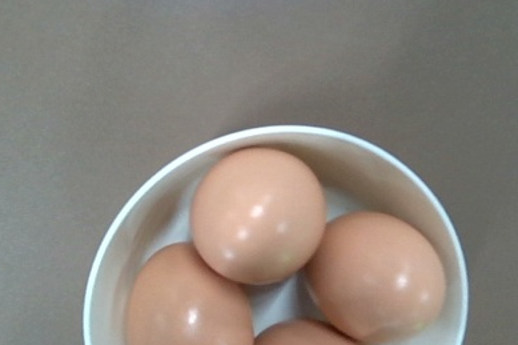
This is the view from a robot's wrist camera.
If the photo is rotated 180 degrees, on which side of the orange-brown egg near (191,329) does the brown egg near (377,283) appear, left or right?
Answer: Left.
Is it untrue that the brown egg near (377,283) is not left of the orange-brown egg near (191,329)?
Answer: No.
